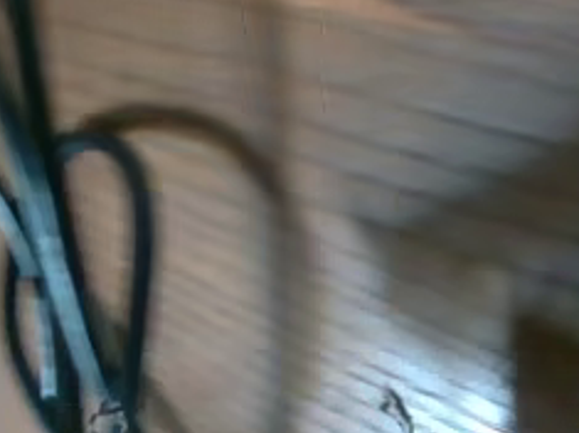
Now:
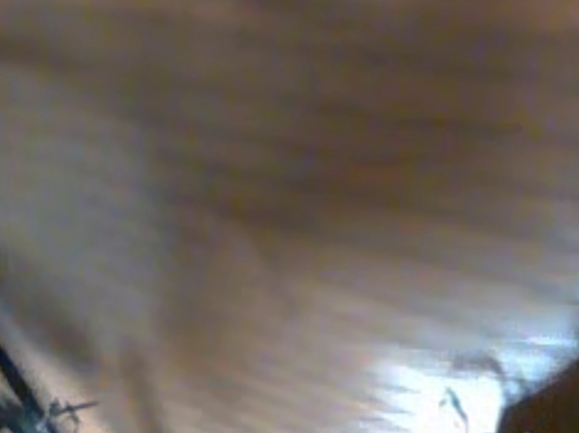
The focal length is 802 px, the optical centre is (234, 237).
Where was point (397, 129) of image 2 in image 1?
out of view
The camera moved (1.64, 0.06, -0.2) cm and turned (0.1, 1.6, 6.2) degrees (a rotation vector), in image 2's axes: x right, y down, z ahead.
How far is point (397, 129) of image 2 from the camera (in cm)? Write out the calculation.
In image 1: out of view, so can't triangulate
Depth ≈ 9.1 cm
